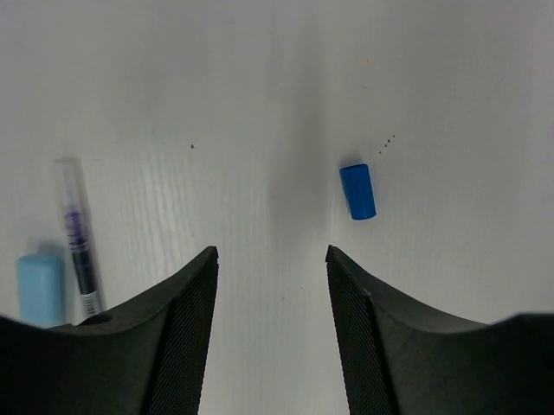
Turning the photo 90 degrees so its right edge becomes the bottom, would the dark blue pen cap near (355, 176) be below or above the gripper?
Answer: below
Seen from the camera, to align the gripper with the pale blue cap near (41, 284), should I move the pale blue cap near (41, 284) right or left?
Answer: right
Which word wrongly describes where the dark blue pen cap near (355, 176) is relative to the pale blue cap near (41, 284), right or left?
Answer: left
